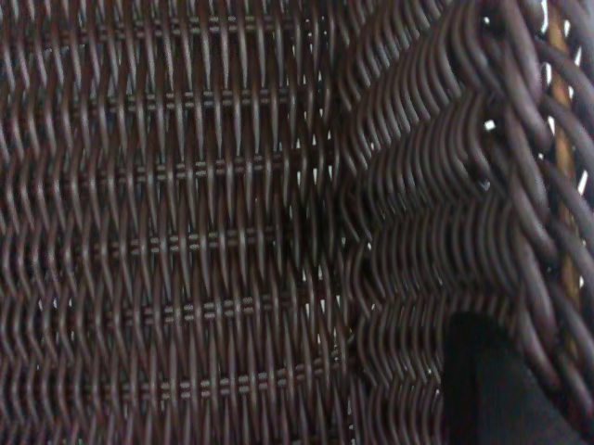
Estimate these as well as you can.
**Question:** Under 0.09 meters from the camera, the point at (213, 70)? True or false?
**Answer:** false

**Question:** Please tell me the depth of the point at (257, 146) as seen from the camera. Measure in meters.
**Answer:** 0.200 meters or so.

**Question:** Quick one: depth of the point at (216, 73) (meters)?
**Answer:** 0.201 meters.

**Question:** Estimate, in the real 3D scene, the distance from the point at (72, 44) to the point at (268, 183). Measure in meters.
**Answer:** The distance is about 0.084 meters.

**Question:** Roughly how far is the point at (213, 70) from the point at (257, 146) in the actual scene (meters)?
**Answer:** Around 0.031 meters, point to point.

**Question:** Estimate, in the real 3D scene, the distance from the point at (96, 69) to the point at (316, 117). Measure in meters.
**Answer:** It's about 0.078 meters.

